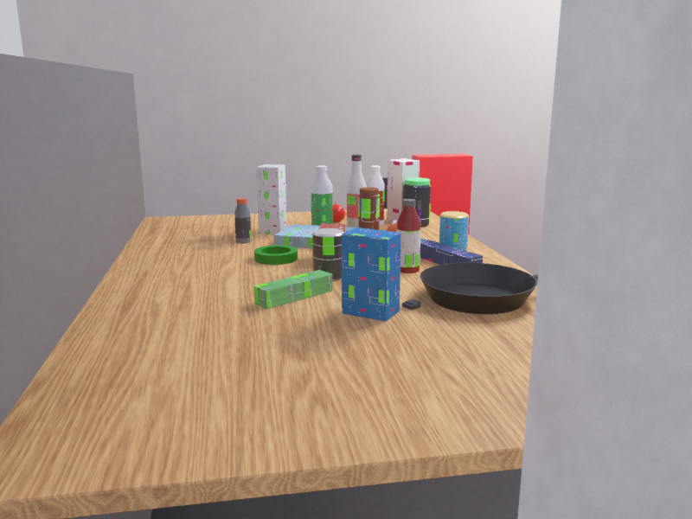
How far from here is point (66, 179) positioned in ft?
3.869

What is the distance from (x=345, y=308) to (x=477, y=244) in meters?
0.678

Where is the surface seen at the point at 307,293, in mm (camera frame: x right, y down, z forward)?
(-81, 72, 1307)

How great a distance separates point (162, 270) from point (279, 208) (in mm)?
464

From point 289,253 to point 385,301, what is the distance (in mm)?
466

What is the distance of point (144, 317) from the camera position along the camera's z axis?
120.2 centimetres

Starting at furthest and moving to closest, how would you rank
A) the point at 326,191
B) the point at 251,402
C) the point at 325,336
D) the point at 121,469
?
the point at 326,191
the point at 325,336
the point at 251,402
the point at 121,469

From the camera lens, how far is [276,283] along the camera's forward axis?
1.281m

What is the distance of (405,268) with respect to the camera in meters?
1.481

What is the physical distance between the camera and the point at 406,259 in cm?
147.4

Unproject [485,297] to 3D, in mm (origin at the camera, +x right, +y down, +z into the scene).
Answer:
(266, 72, 1180)

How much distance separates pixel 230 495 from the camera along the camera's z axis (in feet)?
2.324

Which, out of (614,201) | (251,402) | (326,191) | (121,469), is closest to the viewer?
(614,201)

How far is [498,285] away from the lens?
1.372 m

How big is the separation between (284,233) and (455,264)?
558 mm

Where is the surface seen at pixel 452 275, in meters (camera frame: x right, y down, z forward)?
(0.240, 0.036, 1.393)

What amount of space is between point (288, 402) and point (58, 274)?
51.6 cm

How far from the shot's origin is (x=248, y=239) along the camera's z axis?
5.823 ft

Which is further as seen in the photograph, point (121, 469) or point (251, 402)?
point (251, 402)

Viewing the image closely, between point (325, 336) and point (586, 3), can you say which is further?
point (325, 336)

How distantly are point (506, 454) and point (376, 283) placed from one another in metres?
0.470

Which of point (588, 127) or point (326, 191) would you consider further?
point (326, 191)

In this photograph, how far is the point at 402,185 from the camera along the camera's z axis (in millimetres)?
2000
